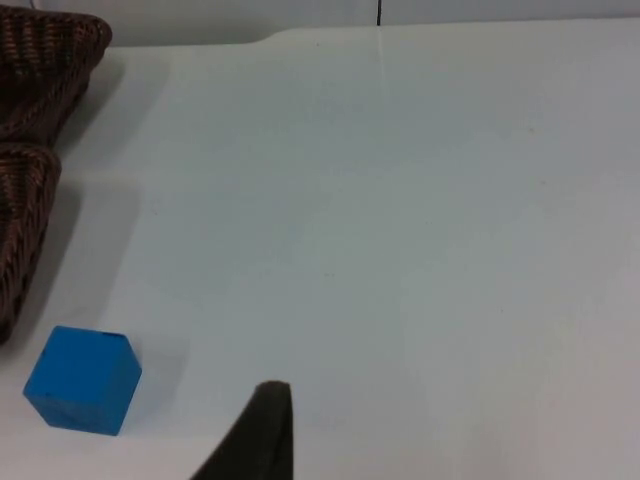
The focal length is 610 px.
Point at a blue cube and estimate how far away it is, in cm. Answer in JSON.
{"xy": [85, 375], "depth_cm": 38.4}
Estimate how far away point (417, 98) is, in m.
0.634
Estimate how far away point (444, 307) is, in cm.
46.6
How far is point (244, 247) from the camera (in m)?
0.509
